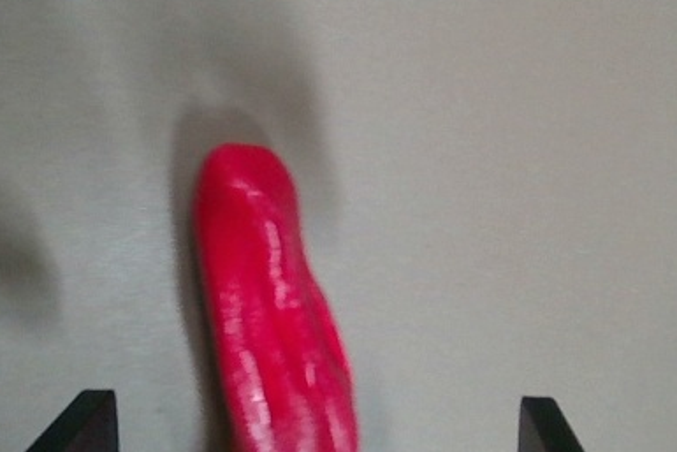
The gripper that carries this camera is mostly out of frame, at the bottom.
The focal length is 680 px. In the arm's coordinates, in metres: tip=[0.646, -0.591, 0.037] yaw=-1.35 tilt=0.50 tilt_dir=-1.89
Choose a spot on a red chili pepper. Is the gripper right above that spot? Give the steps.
Red chili pepper: at (280, 354)
Going straight down, the gripper lands at: (299, 402)
Error right in the picture ≈ -0.003 m
Error up in the picture ≈ 0.013 m
Picture right, in the arm's axes = (cos(yaw), sin(yaw)) = (cos(-1.35), sin(-1.35)) = (0.219, -0.976)
Picture up, in the arm's axes = (-sin(yaw), cos(yaw)) = (0.976, 0.219)
Move = error right × picture right + error up × picture up = -0.003 × (0.219, -0.976) + 0.013 × (0.976, 0.219) = (0.012, 0.006) m
Target = tip + move = (0.646, -0.591) + (0.012, 0.006) = (0.658, -0.585) m
Length of the move = √(0.012² + 0.006²) = 0.013 m
Lined up (within 0.02 m)? 0.013 < 0.02, so yes
